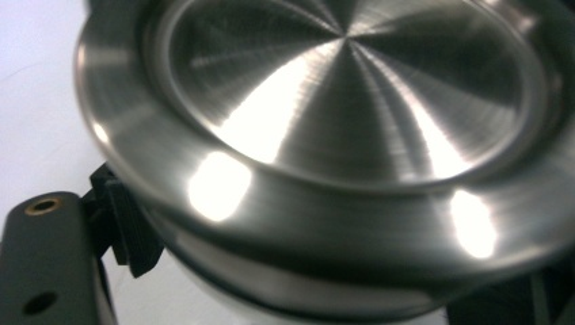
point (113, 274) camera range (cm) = 17.8
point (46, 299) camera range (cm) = 5.5
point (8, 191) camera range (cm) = 20.0
